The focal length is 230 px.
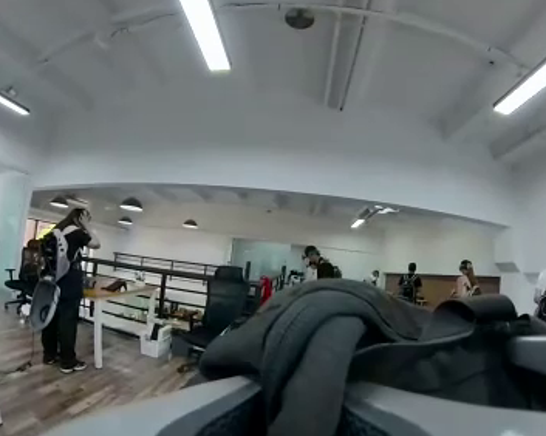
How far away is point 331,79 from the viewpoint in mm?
2700

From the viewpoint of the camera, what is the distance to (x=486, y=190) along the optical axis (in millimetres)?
2683

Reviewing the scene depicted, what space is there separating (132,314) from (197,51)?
11.897 feet

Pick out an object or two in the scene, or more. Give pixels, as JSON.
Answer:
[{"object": "dark padded shoulder strap", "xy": [308, 387]}]

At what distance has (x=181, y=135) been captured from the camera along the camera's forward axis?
3259 millimetres

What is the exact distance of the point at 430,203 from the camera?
2.72 metres

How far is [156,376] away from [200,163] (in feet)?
8.57

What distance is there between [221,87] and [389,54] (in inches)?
89.84

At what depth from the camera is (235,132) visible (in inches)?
125.35

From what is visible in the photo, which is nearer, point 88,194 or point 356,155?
point 356,155

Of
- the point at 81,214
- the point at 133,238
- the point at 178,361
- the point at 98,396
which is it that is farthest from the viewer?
the point at 133,238

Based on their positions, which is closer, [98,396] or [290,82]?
[98,396]

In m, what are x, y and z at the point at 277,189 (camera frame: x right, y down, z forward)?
(0.055, -0.361, 2.941)

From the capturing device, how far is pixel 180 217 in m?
5.49

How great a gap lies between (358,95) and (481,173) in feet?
7.07

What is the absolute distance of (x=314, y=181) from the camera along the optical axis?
292.6cm

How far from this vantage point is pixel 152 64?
292.1cm

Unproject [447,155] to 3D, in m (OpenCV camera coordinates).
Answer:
(2.468, -0.988, 2.862)
